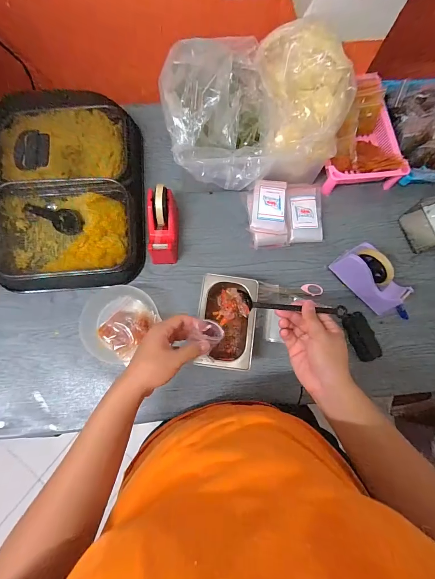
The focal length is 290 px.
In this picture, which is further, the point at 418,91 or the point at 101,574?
the point at 418,91

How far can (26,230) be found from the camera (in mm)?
663

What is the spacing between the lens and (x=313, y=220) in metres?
0.68

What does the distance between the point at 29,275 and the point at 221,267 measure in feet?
1.43

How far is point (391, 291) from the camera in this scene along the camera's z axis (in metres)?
0.61

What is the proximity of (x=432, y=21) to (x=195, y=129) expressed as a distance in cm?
72.1

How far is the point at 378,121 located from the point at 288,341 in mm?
659

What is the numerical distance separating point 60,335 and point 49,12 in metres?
0.85

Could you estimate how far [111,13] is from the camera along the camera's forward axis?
0.83 meters

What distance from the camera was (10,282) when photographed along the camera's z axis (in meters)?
0.65

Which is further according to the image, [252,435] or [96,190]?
[96,190]

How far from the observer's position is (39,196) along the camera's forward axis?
0.67 m

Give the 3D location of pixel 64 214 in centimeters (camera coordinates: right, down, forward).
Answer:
(-35.7, -17.6, 67.8)

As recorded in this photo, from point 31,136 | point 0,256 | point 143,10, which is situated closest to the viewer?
point 31,136

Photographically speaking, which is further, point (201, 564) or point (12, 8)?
point (12, 8)

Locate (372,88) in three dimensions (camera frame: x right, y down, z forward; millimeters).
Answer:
(394, -511, 736)

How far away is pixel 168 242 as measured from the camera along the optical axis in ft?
2.14

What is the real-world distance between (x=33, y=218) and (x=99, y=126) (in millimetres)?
265

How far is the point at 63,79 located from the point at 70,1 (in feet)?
0.61

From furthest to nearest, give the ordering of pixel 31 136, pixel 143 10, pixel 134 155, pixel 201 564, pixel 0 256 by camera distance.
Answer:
pixel 143 10 > pixel 134 155 > pixel 0 256 > pixel 31 136 > pixel 201 564

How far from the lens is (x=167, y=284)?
657 mm

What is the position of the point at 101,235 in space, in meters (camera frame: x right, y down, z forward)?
(-0.257, -0.121, 0.643)

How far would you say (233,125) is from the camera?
64.5 centimetres
